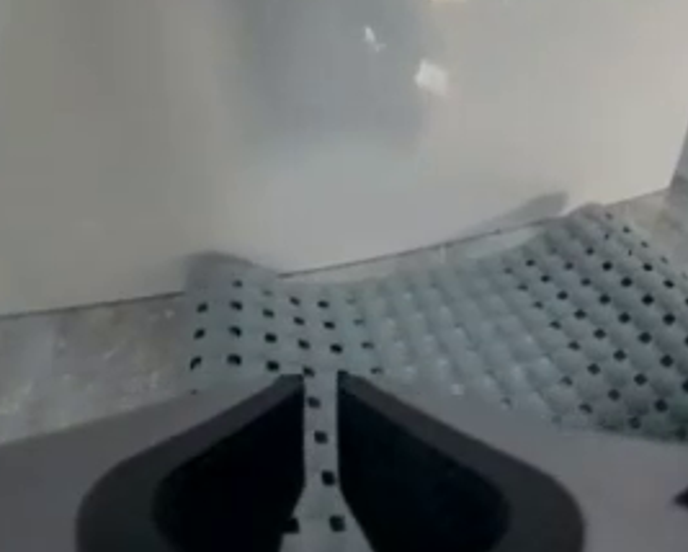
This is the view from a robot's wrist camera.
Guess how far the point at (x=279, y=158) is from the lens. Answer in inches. 13.1 in
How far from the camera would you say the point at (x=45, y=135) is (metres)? 0.259 m
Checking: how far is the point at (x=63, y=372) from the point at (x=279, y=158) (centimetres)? 27.9 cm
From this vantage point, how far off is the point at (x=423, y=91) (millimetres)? 328 mm
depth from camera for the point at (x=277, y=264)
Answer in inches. 15.7 in
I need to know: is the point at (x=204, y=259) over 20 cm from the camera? yes
